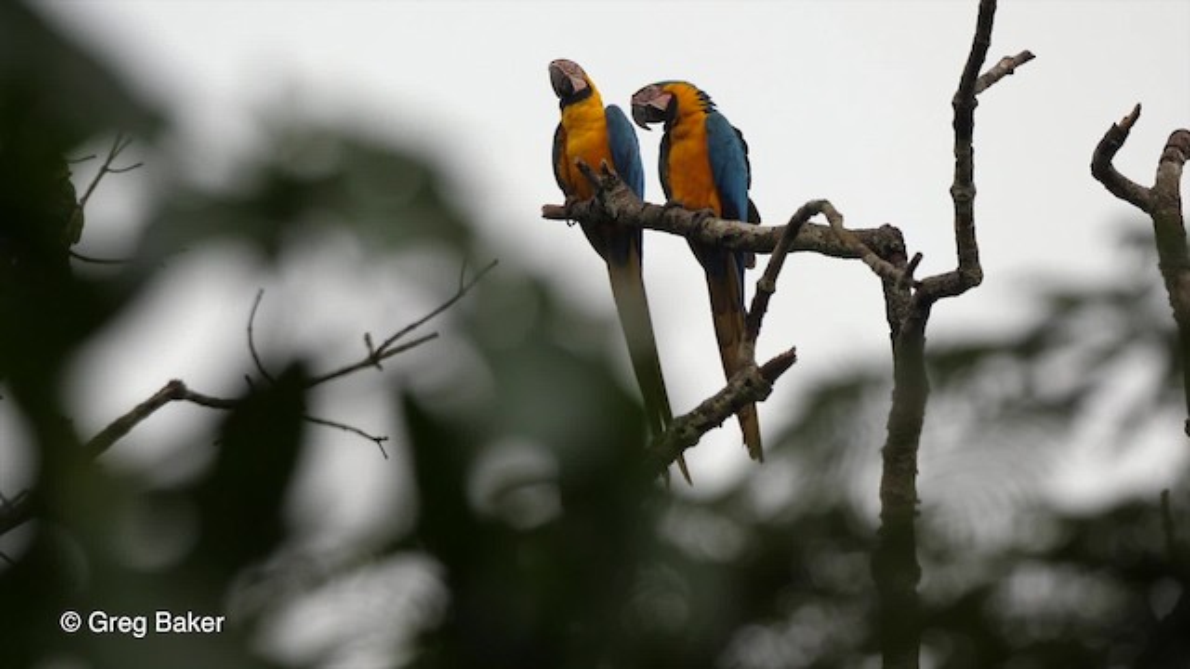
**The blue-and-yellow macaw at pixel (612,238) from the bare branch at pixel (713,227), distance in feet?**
approximately 2.5 feet

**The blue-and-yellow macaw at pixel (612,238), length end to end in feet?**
approximately 2.9 feet

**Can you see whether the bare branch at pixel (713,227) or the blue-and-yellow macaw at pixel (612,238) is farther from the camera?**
the blue-and-yellow macaw

